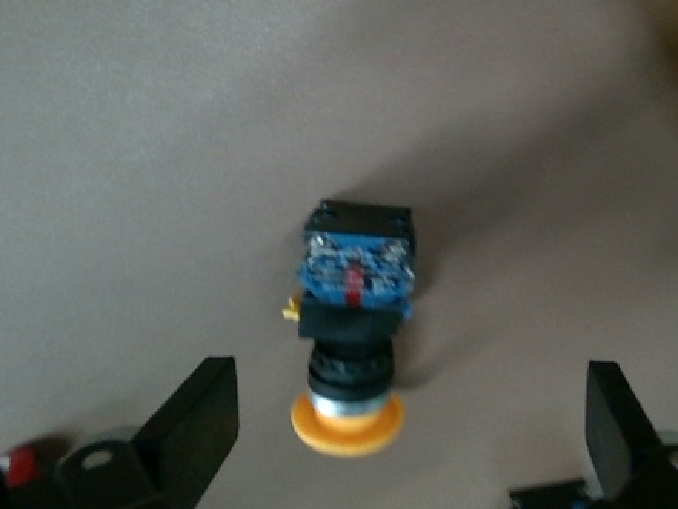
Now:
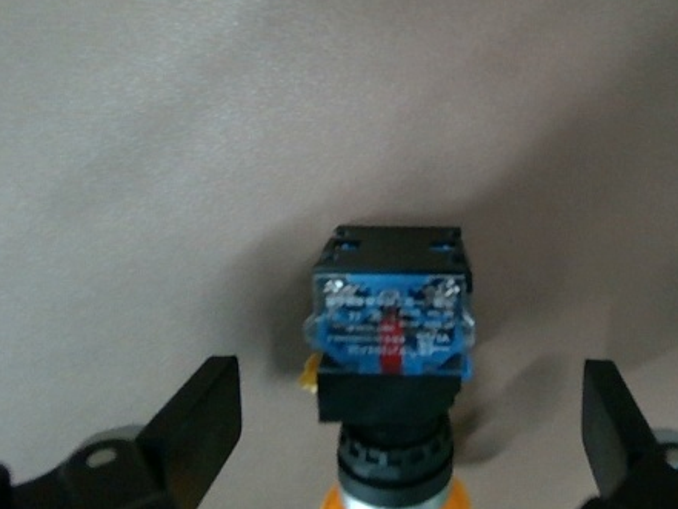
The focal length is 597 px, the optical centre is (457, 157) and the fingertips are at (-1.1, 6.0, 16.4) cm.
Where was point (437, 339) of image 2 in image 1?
[386, 284]
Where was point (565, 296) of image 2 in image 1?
[483, 265]
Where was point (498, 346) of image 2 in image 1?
[432, 297]
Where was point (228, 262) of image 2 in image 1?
[237, 221]
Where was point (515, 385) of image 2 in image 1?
[443, 328]
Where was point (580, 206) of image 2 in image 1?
[497, 200]
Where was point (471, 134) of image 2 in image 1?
[423, 142]
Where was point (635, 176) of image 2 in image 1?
[538, 181]
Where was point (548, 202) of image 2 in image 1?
[474, 195]
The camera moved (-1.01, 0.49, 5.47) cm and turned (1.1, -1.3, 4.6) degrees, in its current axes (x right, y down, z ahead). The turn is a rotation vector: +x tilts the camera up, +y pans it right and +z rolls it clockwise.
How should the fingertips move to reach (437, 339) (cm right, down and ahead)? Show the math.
Same point in image 1: (386, 284)
Lens distortion: small
Corrected for the turn = (386, 284) rotated by (-1.1, 1.3, -4.6) degrees = (410, 300)
Shift in y = 300 - 339 = -39 px
Pixels from centre = 300 - 157 = 143 px
Depth = (focal length * move down - pixels from centre * move ahead) / shift = (597 * 0.49 - 143 * 5.47) / (-39) = (292.53 - 782.21) / (-39) = -489.68 / (-39) = 12.6 cm
Right of the camera = (x - centre x) * depth / focal length = (437 - 457) * 12.6 / 597 = -0.4 cm
Down from the camera = (y - centre y) * depth / focal length = (339 - 157) * 12.6 / 597 = 3.8 cm
Offset = (right, down, depth) - fingertips = (-0.4, 3.8, 12.6) - (-1.1, 6.0, 16.4) = (0.7, -2.2, -3.8) cm
Between the fingers? no
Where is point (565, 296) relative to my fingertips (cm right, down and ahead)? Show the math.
Same point in image 1: (483, 265)
Lens distortion: small
Corrected for the turn = (483, 265) rotated by (-1.1, 1.3, -4.6) degrees = (506, 274)
Shift in x = 506 - 565 = -59 px
Pixels from centre = 506 - 457 = 49 px
Depth = (focal length * move right - pixels from centre * move ahead) / shift = (597 * (-1.01) - 49 * 5.47) / (-59) = (-602.97 - 268.03) / (-59) = -871 / (-59) = 14.8 cm
Right of the camera = (x - centre x) * depth / focal length = (565 - 457) * 14.8 / 597 = 2.7 cm
Down from the camera = (y - centre y) * depth / focal length = (296 - 157) * 14.8 / 597 = 3.4 cm
Offset = (right, down, depth) - fingertips = (2.7, 3.4, 14.8) - (-1.1, 6.0, 16.4) = (3.8, -2.6, -1.6) cm
Between the fingers? no
